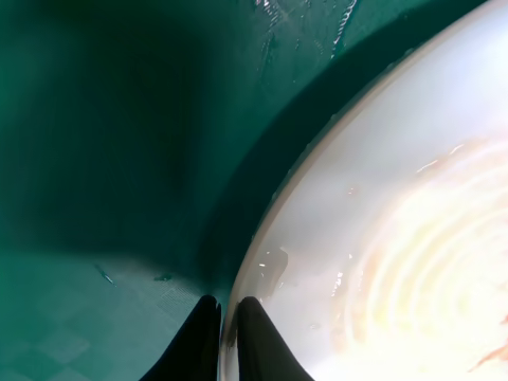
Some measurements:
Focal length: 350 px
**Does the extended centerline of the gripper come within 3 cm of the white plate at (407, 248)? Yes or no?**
no

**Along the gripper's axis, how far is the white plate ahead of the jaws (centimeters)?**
1.1 cm.

